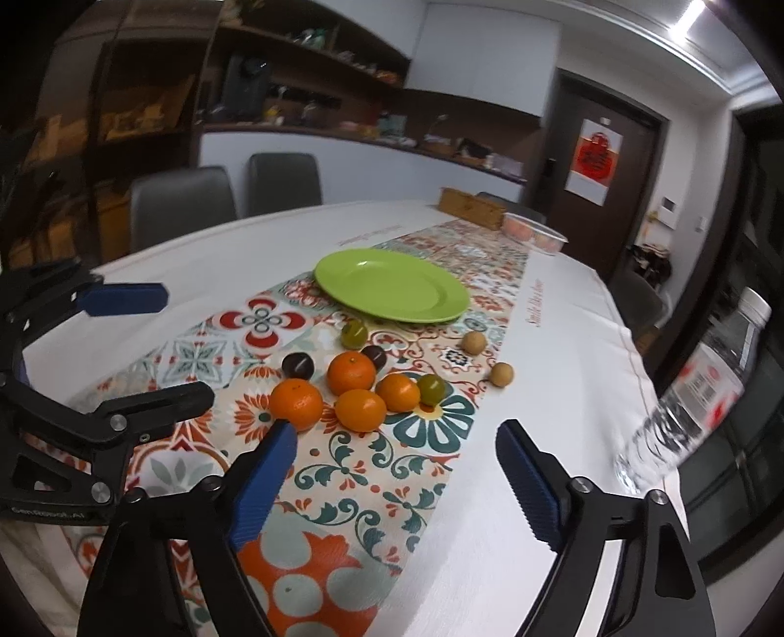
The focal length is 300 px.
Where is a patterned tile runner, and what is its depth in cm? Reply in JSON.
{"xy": [349, 516], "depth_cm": 16.6}
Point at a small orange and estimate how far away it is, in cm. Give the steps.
Pixel: (360, 410)
Opposite edges: (337, 399), (383, 421)
Size in pixels = √((383 - 337)² + (421 - 399)²) = 51 px
Real size ≈ 3.7 cm
Depth = focal length · real size / size in pixels = 300 · 3.7 / 51 = 21.8 cm
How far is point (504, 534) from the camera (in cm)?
17.0
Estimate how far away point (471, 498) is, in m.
0.193
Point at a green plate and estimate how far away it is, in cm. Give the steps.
Pixel: (385, 284)
Opposite edges: (316, 266), (468, 304)
Size in pixels = √((468 - 316)² + (304 - 266)²) = 157 px
Real size ≈ 21.7 cm
Depth = focal length · real size / size in pixels = 300 · 21.7 / 157 = 41.5 cm
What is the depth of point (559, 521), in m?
0.061
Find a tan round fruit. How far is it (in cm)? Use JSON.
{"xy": [502, 375], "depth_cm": 29.3}
